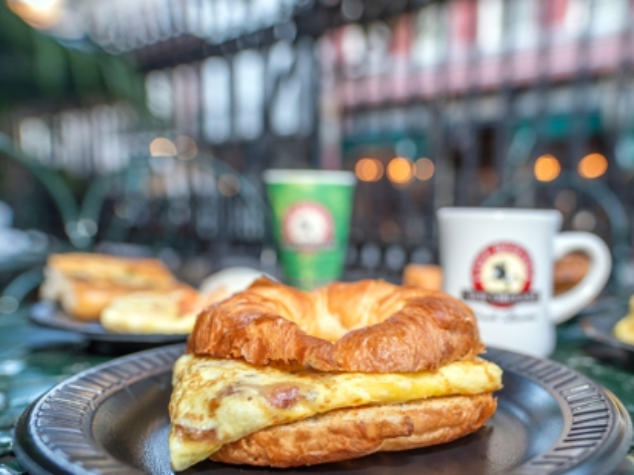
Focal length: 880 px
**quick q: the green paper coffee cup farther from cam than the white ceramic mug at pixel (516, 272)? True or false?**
true

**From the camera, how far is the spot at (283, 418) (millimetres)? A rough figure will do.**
391 mm

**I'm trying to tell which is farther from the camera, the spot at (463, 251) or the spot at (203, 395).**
the spot at (463, 251)

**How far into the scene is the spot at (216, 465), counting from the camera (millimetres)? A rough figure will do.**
398 mm

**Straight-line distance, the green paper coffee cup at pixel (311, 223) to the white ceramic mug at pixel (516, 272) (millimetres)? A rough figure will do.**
273 mm

